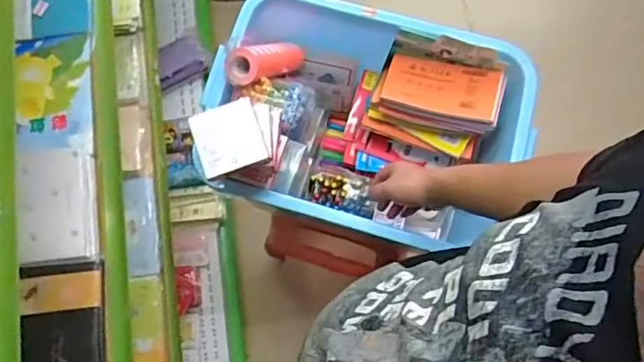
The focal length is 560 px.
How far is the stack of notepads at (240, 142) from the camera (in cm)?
73.4
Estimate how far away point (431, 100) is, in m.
0.89
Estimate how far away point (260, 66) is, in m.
0.89
